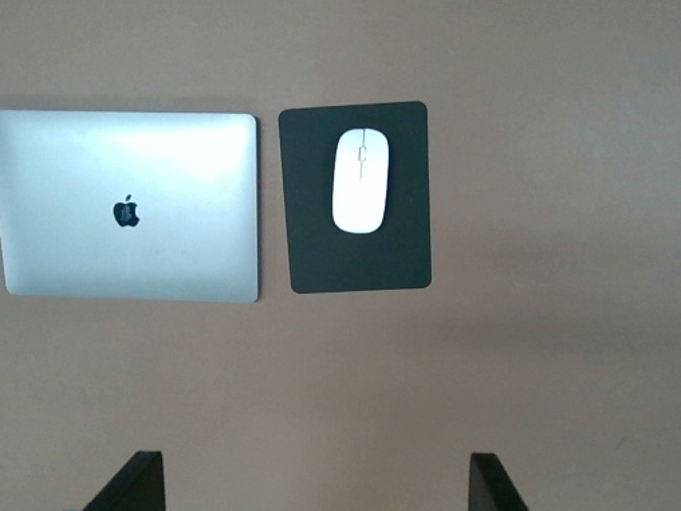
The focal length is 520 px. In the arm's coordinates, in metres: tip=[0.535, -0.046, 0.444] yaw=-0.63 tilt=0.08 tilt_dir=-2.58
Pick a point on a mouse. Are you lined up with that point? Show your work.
Mouse: pixel (361, 176)
Going straight down, the gripper lands at: (352, 272)
Gap right in the image ≈ 0.012 m
Gap up in the image ≈ 0.109 m
Image right, in the arm's axes = (cos(yaw), sin(yaw)) = (cos(-0.63), sin(-0.63)) = (0.808, -0.589)
Image up, in the arm's axes = (-sin(yaw), cos(yaw)) = (0.589, 0.808)
Move = gap right · image right + gap up · image up = 0.012 · (0.808, -0.589) + 0.109 · (0.589, 0.808) = (0.074, 0.081) m
New position = tip + move = (0.535, -0.046) + (0.074, 0.081) = (0.609, 0.035) m
Distance to move = √(0.074² + 0.081²) = 0.110 m
Lined up (within 0.02 m)? 0.110 ≥ 0.02, so no
